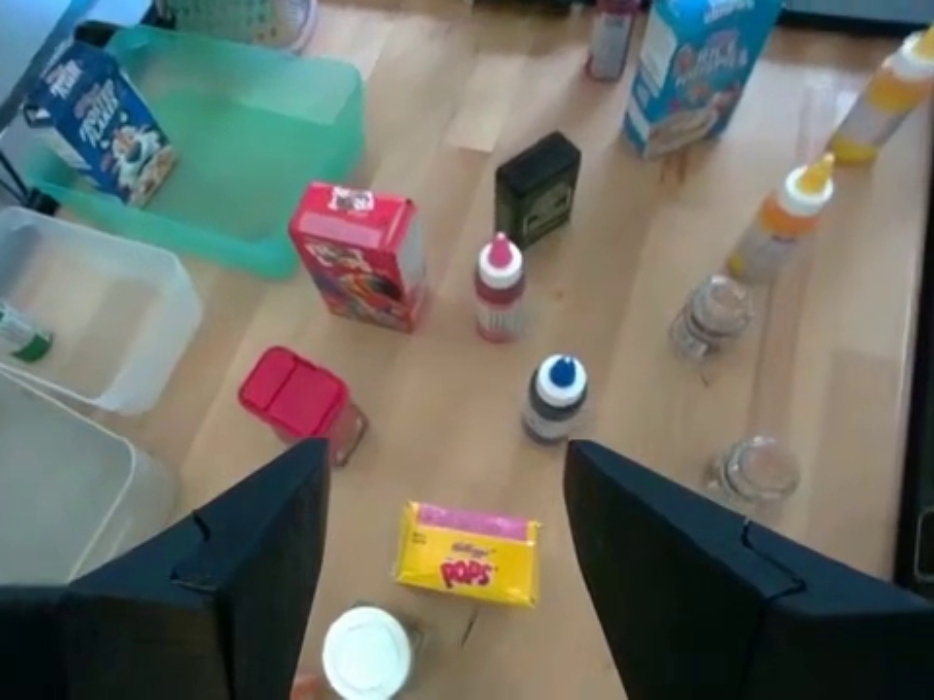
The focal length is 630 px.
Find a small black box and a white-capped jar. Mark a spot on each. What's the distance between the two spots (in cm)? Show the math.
Small black box: pixel (539, 189), depth ≈ 44.0 cm
White-capped jar: pixel (366, 658), depth ≈ 31.1 cm
Gap in the image plane ≈ 29.1 cm
Depth gap = 44.0 − 31.1 = 12.9 cm
Total distance = √(gap in the image plane² + depth gap²) = √(29.1² + 12.9²) = 31.8 cm
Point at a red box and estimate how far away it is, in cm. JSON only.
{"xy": [360, 251], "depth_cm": 39.7}
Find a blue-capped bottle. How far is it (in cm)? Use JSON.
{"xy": [555, 395], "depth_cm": 36.0}
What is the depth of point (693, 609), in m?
0.069
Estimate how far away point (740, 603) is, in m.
0.061
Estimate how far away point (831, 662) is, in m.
0.050
